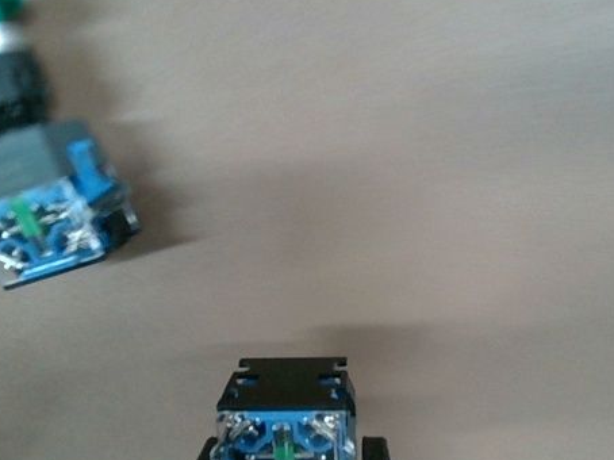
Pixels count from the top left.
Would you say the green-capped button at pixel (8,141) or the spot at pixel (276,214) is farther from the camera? the spot at pixel (276,214)
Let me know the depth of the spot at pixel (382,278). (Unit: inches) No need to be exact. approximately 7 in
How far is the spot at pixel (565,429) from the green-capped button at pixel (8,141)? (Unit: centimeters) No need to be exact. approximately 20 cm
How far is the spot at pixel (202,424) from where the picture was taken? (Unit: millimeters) approximately 190 mm
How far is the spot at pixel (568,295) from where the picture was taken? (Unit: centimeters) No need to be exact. approximately 17 cm
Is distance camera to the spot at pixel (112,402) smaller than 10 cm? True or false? false
